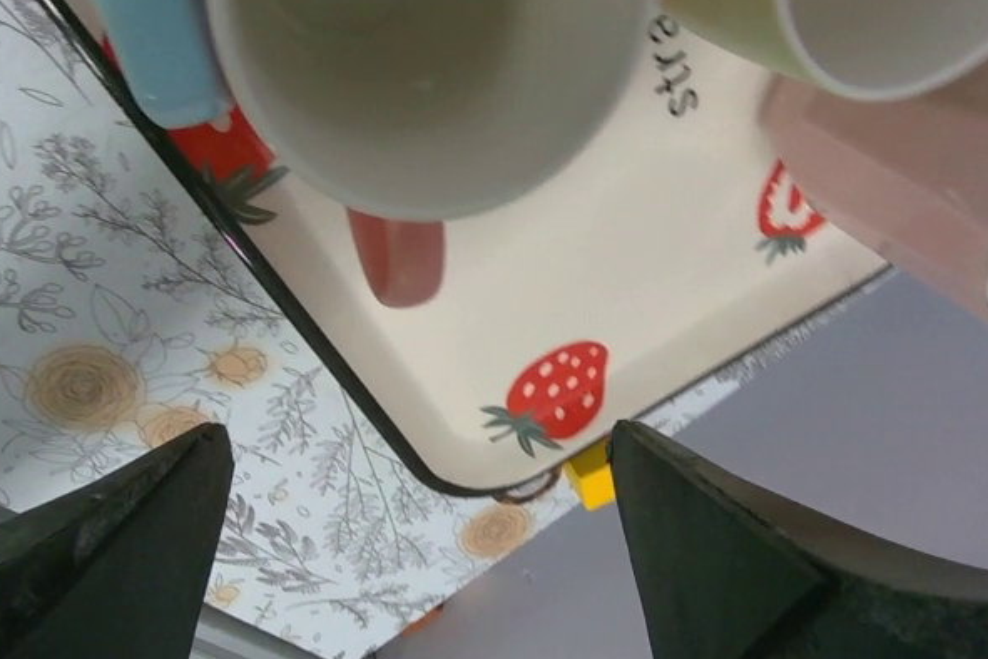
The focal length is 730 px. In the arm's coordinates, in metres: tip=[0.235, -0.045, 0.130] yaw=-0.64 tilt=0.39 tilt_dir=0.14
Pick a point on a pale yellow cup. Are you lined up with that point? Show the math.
Pale yellow cup: pixel (871, 15)
Where the gripper would land: (320, 203)
Offset right in the picture ≈ 0.131 m
Offset up in the picture ≈ 0.065 m
Picture right, in the arm's axes = (cos(yaw), sin(yaw)) = (cos(-0.64), sin(-0.64)) = (0.802, -0.597)
Picture up, in the arm's axes = (-sin(yaw), cos(yaw)) = (0.597, 0.802)
Move = offset right × picture right + offset up × picture up = 0.131 × (0.802, -0.597) + 0.065 × (0.597, 0.802) = (0.144, -0.026) m
New position = tip + move = (0.235, -0.045) + (0.144, -0.026) = (0.379, -0.071) m
Length of the move = √(0.144² + (-0.026)²) = 0.146 m
Lined up (within 0.02 m)? 0.146 ≥ 0.02, so no
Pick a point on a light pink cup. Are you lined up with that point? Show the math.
Light pink cup: pixel (965, 178)
Where the gripper would land: (320, 203)
Offset right in the picture ≈ 0.158 m
Offset up in the picture ≈ 0.027 m
Picture right, in the arm's axes = (cos(yaw), sin(yaw)) = (cos(-0.64), sin(-0.64)) = (0.802, -0.597)
Picture up, in the arm's axes = (-sin(yaw), cos(yaw)) = (0.597, 0.802)
Move = offset right × picture right + offset up × picture up = 0.158 × (0.802, -0.597) + 0.027 × (0.597, 0.802) = (0.143, -0.073) m
New position = tip + move = (0.235, -0.045) + (0.143, -0.073) = (0.378, -0.118) m
Length of the move = √(0.143² + (-0.073)²) = 0.161 m
Lined up (within 0.02 m)? 0.161 ≥ 0.02, so no
